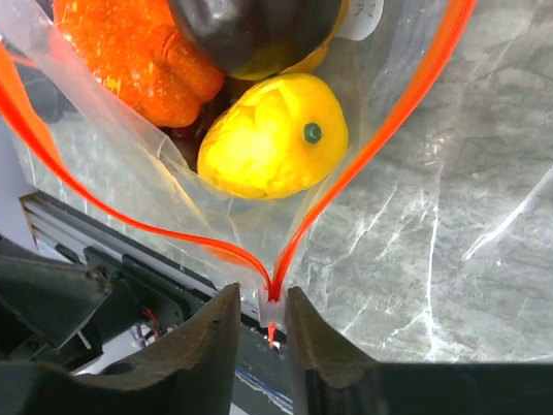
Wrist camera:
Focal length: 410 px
**Question:** Distance from the end of the fingers to the yellow toy lemon at <272, 138>, please. (Unit: cm)
**Answer:** about 6.3 cm

**Question:** Distance from the end of the fingers to the dark plum at <248, 26>, please. (Unit: cm)
**Answer:** about 9.6 cm

**Question:** Distance from the end of the fingers to the bumpy orange fruit at <130, 46>, please. (Unit: cm)
**Answer:** about 12.1 cm

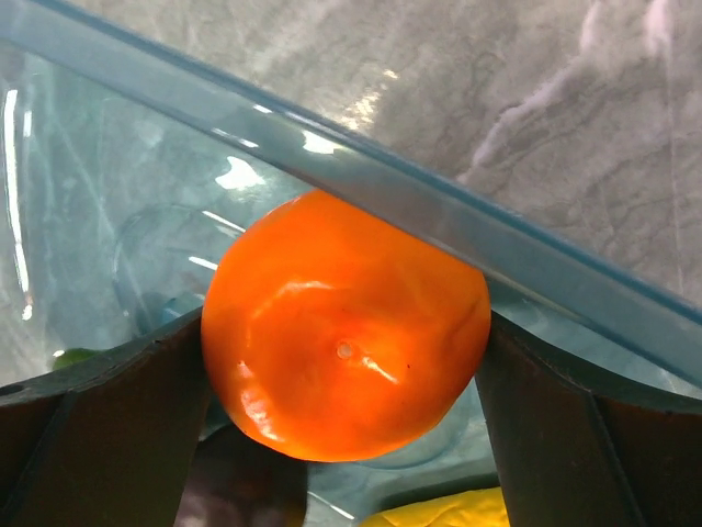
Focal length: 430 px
**Question:** Distance from the end of the fingers to the orange at <346, 328>, please. (Unit: cm)
**Answer:** about 4.5 cm

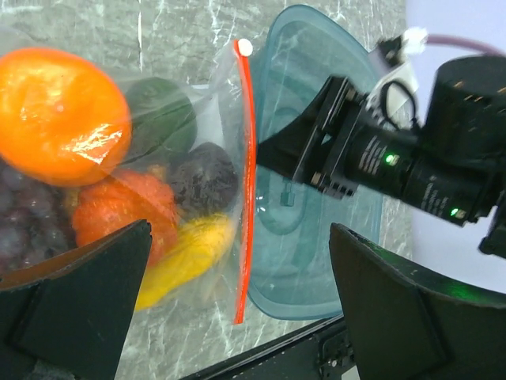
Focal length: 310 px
**Question:** Distance from the end of the fingers to the teal bowl at <300, 253>, please. (Unit: cm)
**Answer:** about 33.1 cm

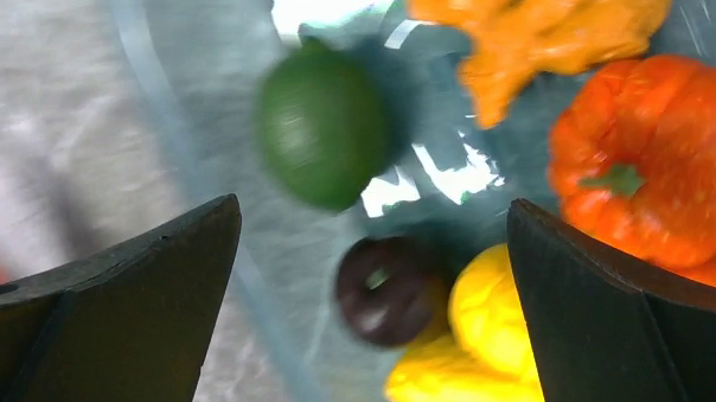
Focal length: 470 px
**Question:** Distance from the end of the fingers to the plum at <383, 289>, please. (Unit: cm)
**Answer:** about 8.8 cm

